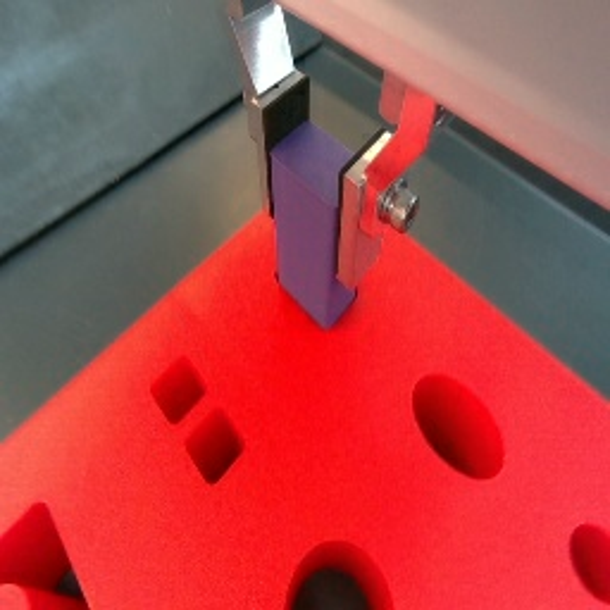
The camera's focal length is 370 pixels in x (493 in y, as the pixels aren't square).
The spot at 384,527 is 50 mm above the table.
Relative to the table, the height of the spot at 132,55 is 41 mm.
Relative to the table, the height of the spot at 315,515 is 49 mm.
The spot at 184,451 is 49 mm above the table.
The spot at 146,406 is 49 mm above the table.
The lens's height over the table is 188 mm.
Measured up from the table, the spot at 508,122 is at 149 mm.
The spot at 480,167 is 0 mm above the table.
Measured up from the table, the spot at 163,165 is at 0 mm.
